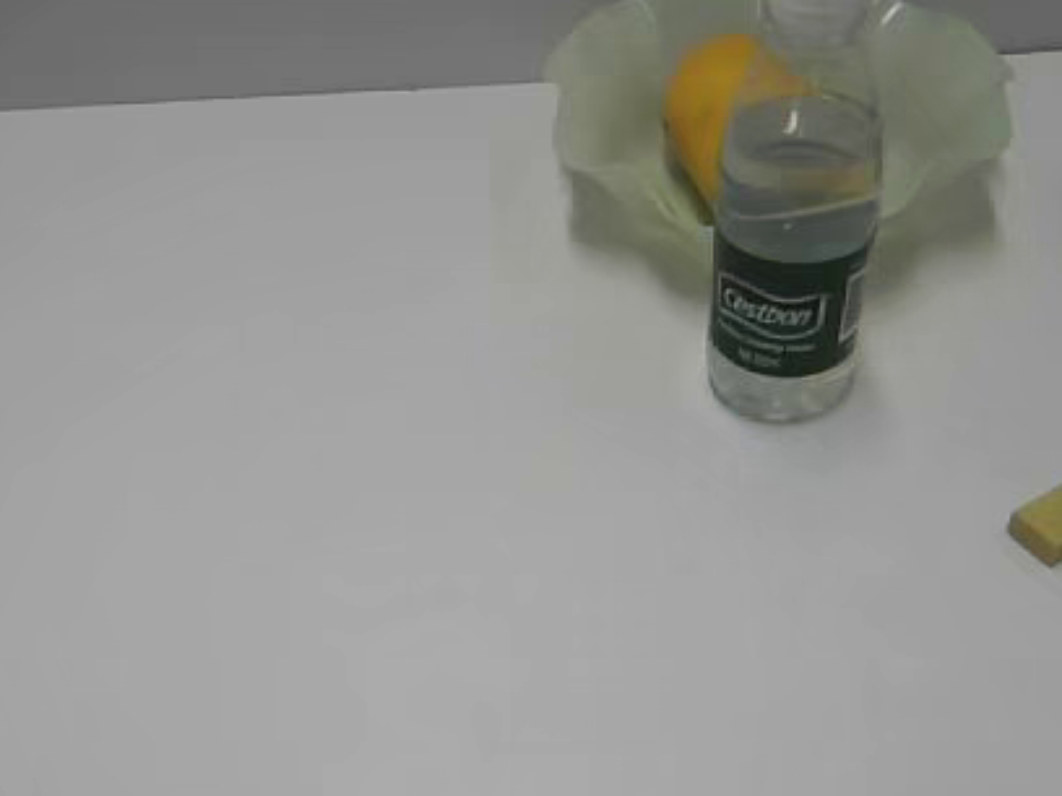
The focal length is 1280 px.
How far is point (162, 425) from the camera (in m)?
0.514
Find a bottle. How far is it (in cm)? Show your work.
Pixel: (800, 141)
Opposite edges: (717, 200), (878, 210)
Size in the image = sqrt((878 - 717)**2 + (210 - 200)**2) = 161 px
Physical size ~ 5.6 cm
Distance from the camera = focal length * physical size / size in the image = 1280 * 5.6 / 161 = 44.5 cm
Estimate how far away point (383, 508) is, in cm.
48.0
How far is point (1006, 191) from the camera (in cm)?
61.0
